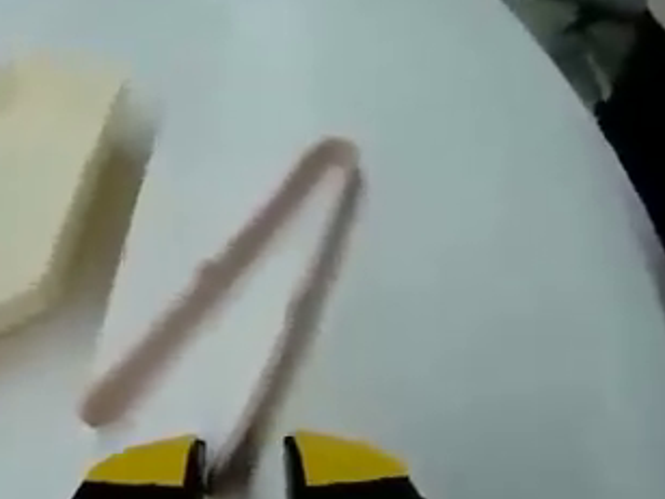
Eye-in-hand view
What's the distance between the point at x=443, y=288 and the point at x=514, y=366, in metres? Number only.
0.037
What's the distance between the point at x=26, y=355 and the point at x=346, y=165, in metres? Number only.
0.149
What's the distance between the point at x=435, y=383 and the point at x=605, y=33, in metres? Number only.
2.051
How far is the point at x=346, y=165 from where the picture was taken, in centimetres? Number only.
19.0
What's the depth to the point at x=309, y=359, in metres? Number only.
0.142
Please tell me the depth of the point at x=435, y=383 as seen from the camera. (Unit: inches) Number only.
5.4
